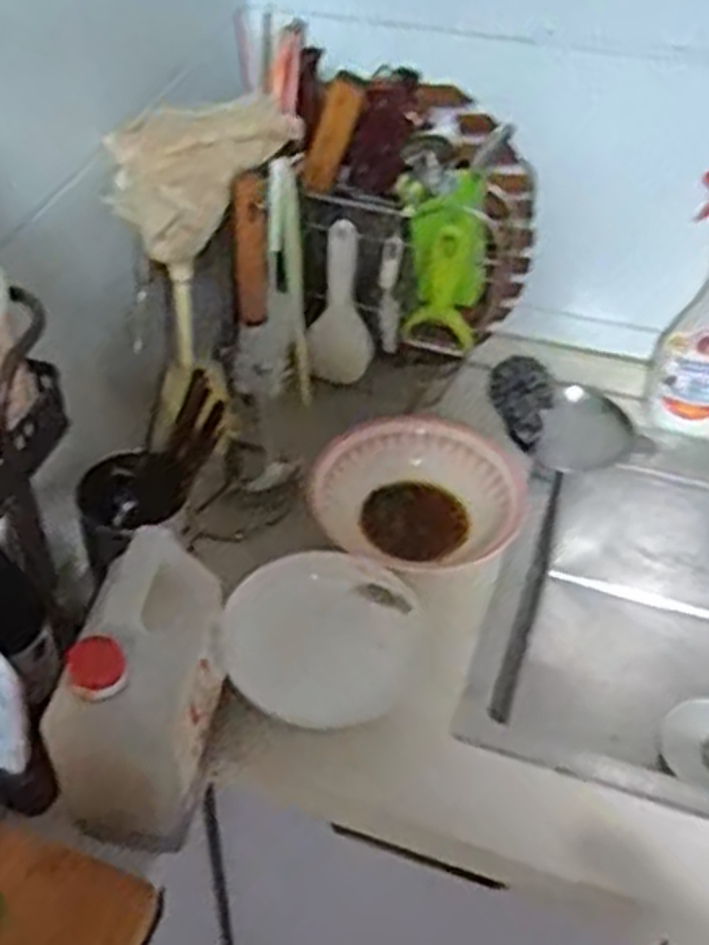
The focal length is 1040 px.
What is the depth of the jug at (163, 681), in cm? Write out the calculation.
Edges: (165, 526), (107, 841)
Actual size ~ 23.6 cm
Size in pixels = sqrt((165 - 107)**2 + (841 - 526)**2) = 320 px
Depth = focal length * actual size / size in pixels = 1040 * 23.6 / 320 = 76.7 cm
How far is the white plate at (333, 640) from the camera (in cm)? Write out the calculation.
Edges: (219, 641), (420, 640)
Actual size ~ 18.3 cm
Size in pixels = sqrt((420 - 219)**2 + (641 - 640)**2) = 201 px
Depth = focal length * actual size / size in pixels = 1040 * 18.3 / 201 = 94.7 cm
